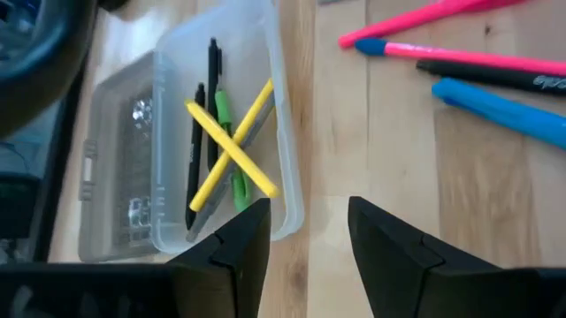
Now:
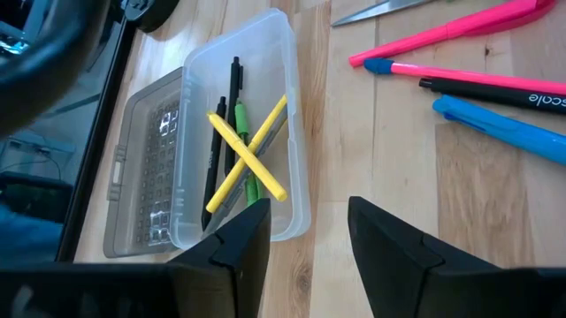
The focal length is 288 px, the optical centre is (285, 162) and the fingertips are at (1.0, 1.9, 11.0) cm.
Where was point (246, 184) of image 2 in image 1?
[232, 179]
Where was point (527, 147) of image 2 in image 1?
[533, 132]
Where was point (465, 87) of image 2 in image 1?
[466, 69]
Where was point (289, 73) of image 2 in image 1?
[274, 57]
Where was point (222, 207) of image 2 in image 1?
[207, 204]
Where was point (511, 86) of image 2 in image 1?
[514, 67]
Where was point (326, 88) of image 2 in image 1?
[314, 72]
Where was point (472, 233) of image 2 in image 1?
[476, 224]
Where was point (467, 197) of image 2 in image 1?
[469, 188]
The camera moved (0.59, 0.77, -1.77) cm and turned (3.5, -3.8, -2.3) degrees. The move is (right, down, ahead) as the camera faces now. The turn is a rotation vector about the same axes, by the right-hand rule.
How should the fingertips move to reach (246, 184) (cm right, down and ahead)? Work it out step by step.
In image 1: (232, 179)
Lens distortion: small
With the camera's turn undone = (232, 179) rotated by (-3.5, 3.8, 2.3) degrees = (250, 195)
Parallax in y = 195 - 184 = 11 px
Pixels from centre = 195 - 162 = 33 px
Depth = (focal length * move down - pixels from centre * move ahead) / parallax = (288 * 0.77 - 33 * (-1.77)) / 11 = (221.76 - (-58.41)) / 11 = 280.17 / 11 = 25.5 cm
Right of the camera = (x - centre x) * depth / focal length = (246 - 285) * 25.5 / 288 = -3.5 cm
Down from the camera = (y - centre y) * depth / focal length = (184 - 162) * 25.5 / 288 = 1.9 cm
From the fingertips = (right, down, depth) - fingertips = (-3.5, 1.9, 25.5) - (1.0, 1.9, 11.0) = (-4.5, 0.0, 14.5) cm
Is that point where the fingertips would close? no
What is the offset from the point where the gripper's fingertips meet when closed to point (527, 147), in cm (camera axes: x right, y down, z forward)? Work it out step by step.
In image 1: (533, 132)
Lens distortion: small
With the camera's turn undone = (533, 132) rotated by (-3.5, 3.8, 2.3) degrees = (568, 159)
Parallax in x = 568 - 527 = 41 px
Pixels from centre = 568 - 285 = 283 px
Depth = (focal length * move right - pixels from centre * move ahead) / parallax = (288 * 0.59 - 283 * (-1.77)) / 41 = (169.92 - (-500.91)) / 41 = 670.83 / 41 = 16.4 cm
Right of the camera ≈ 14.0 cm
Down from the camera ≈ -0.9 cm
From the fingertips = (right, down, depth) - fingertips = (14.0, -0.9, 16.4) - (1.0, 1.9, 11.0) = (13.0, -2.8, 5.4) cm
Is that point where the fingertips would close? no
